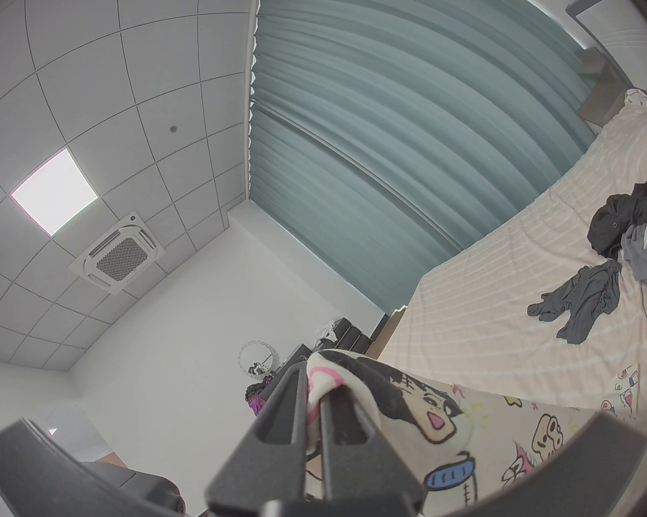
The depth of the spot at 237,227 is 124.6 inches.
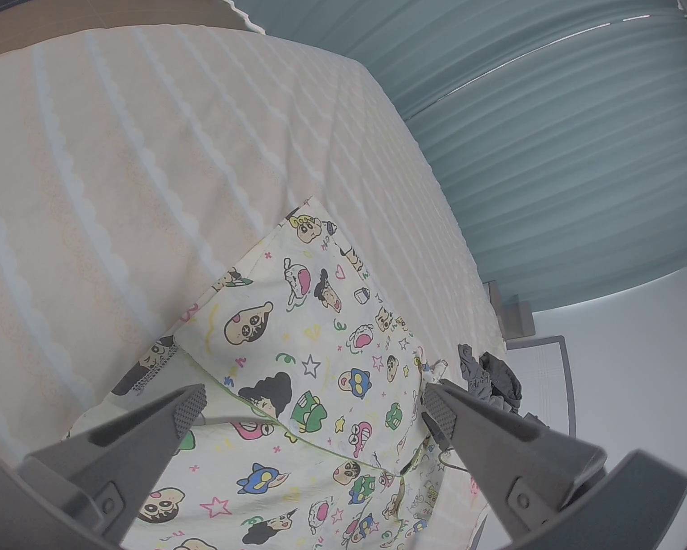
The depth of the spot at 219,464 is 5.7 inches.
